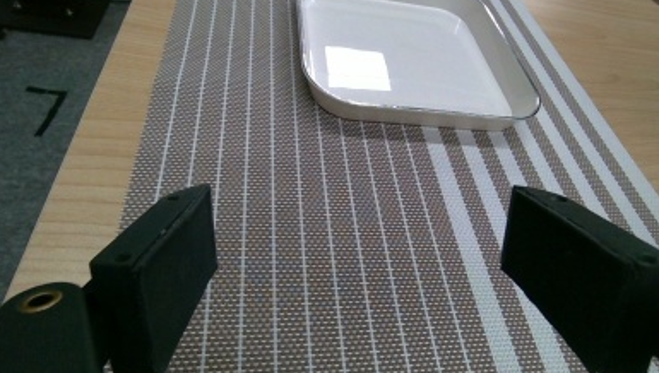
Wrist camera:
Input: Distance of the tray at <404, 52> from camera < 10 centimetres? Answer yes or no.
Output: No
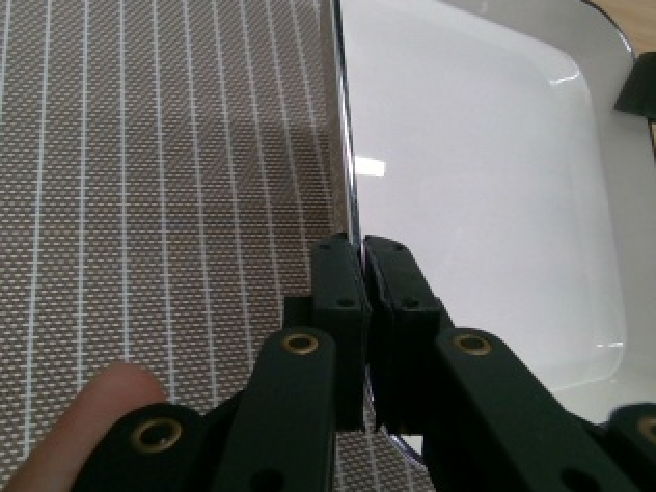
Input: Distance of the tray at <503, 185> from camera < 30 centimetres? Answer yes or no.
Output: Yes
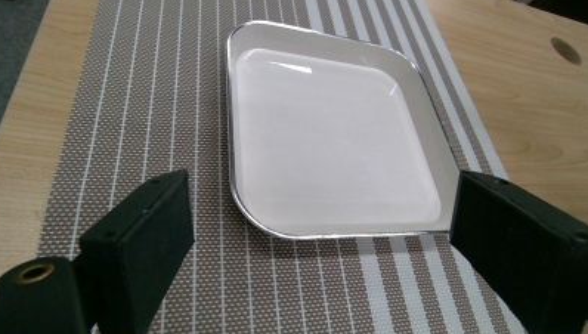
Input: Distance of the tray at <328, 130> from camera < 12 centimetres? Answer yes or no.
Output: No
